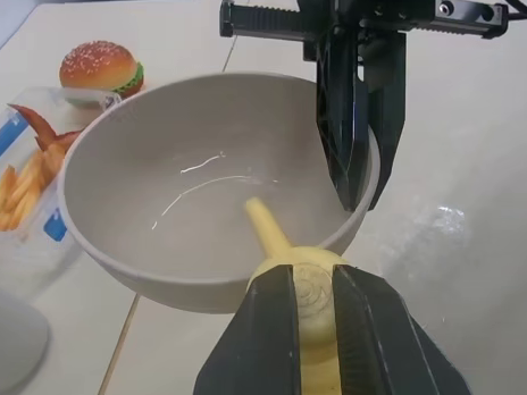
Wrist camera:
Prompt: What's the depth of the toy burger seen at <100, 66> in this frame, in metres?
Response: roughly 0.457 m

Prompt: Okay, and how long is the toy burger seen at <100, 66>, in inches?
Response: roughly 3.2 in

